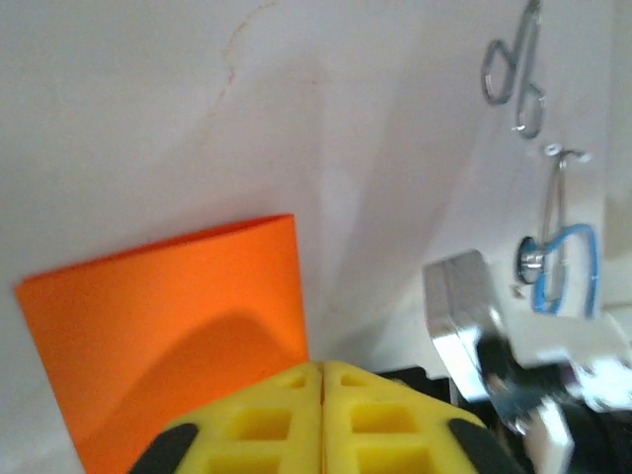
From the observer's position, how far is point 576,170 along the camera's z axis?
439mm

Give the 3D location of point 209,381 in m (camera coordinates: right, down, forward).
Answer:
(-0.045, 0.061, 0.163)

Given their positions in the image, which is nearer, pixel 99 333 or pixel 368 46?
pixel 99 333

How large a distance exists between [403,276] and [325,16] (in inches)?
6.02

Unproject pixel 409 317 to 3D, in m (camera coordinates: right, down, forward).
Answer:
(0.061, 0.053, 0.255)

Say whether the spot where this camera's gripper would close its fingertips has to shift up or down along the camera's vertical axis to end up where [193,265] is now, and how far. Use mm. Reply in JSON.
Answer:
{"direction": "up", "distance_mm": 24}

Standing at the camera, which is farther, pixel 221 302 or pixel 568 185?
pixel 568 185

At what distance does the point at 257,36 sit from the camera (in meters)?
0.16

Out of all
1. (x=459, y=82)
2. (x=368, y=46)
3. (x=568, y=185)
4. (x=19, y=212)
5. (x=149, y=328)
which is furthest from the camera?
(x=568, y=185)

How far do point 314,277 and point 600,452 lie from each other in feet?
0.45

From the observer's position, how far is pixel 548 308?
1.348 ft

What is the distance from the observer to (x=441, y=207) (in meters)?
0.27

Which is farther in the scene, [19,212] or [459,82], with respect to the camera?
[459,82]

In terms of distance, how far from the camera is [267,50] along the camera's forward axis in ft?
0.55

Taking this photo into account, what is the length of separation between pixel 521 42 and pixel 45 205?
0.36 m

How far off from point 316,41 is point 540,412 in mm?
178

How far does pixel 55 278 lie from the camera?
12.5cm

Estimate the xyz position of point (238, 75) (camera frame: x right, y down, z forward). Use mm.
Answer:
(-32, -66, 160)

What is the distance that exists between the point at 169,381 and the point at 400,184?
0.16m

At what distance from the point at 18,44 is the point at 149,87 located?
37mm

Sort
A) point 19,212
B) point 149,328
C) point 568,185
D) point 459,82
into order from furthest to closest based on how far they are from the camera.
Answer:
point 568,185
point 459,82
point 149,328
point 19,212

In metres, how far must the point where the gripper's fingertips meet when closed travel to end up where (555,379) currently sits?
0.08

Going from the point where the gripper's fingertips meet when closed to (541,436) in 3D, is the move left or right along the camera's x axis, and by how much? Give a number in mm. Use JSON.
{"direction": "right", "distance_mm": 87}

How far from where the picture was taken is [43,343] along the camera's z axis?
0.407ft

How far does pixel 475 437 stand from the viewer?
0.193ft

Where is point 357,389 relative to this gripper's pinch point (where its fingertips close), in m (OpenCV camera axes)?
(0.006, -0.005, -0.018)

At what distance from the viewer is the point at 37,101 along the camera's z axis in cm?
11.7
